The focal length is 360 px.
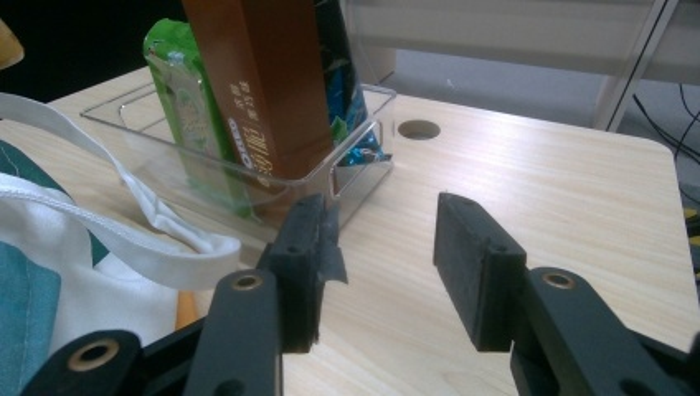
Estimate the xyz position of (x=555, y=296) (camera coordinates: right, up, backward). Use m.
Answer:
(0.036, -0.017, -0.063)

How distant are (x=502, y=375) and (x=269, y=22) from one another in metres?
0.23

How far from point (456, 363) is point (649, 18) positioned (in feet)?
4.95

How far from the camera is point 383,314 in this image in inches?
9.51

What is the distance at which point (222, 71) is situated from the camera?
0.21 meters

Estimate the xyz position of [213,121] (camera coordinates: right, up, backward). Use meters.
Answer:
(-0.096, 0.055, -0.252)

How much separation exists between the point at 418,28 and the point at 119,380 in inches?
69.02

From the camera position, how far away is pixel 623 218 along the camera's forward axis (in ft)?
0.96

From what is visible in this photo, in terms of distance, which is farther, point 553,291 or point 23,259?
point 23,259

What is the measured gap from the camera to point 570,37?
1363 mm

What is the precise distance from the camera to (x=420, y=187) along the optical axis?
34.5 centimetres

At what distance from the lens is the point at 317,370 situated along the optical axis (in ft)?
0.70

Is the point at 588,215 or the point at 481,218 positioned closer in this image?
the point at 481,218

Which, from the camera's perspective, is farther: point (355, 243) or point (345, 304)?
point (355, 243)

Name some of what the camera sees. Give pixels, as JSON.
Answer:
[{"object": "clear tray", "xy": [248, 188]}]

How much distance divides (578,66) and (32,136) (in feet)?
5.52

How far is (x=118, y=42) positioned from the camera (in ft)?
4.19

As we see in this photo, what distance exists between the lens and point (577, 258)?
0.27m
